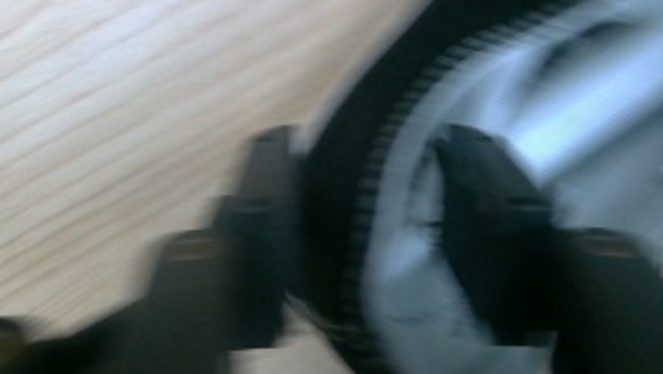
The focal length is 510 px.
What's the depth of the point at (466, 249) in this frame? Reply in plain English. Answer: Looks like 3.5 inches.
distance camera the point at (259, 108)
Reply in plain English. Answer: I'd estimate 5.8 inches.
Not the pixel distance, the real one: how far is the point at (117, 163) from the point at (24, 221)? Reply in plain English. Answer: approx 1.3 inches
Camera-to-point at (117, 163) range? Reply in plain English. Answer: Around 5.9 inches.
From the point at (466, 249), how far is the point at (271, 80)? Reply in plain English. Answer: I'd say 3.3 inches.
Quick one: depth of the point at (543, 275)? Reply in plain English. Answer: I'd say 3.1 inches.
